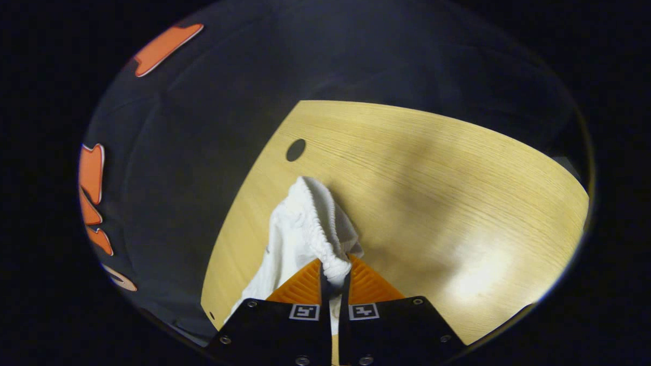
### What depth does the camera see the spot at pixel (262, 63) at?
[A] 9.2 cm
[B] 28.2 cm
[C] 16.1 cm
B

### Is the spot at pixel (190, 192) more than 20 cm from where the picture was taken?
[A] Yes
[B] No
A

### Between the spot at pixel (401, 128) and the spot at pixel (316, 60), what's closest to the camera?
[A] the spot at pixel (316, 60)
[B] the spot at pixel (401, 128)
B

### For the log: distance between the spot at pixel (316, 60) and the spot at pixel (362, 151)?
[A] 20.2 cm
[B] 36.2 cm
B

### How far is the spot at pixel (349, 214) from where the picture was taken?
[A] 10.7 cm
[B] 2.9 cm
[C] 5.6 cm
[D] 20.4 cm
D

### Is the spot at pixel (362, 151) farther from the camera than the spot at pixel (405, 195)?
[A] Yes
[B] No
A

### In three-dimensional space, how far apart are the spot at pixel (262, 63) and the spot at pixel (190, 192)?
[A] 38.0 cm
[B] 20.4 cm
A

